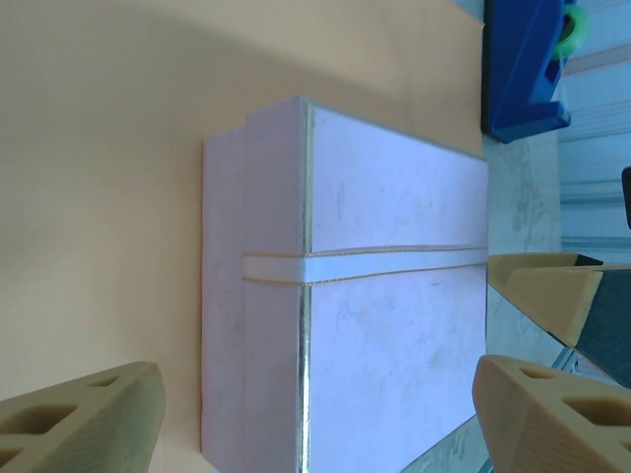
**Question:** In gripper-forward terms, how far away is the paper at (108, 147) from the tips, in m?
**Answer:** 0.076 m.

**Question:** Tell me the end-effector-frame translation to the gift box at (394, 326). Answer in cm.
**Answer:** 3.4 cm to the right, 3.3 cm down and 5.8 cm forward.

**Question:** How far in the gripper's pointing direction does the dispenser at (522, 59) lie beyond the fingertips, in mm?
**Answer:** 330 mm.

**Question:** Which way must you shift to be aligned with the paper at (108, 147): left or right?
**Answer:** Left.

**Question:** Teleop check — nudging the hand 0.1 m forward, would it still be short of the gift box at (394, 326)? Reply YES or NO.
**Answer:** NO.

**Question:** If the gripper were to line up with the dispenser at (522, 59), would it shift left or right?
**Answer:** Right.

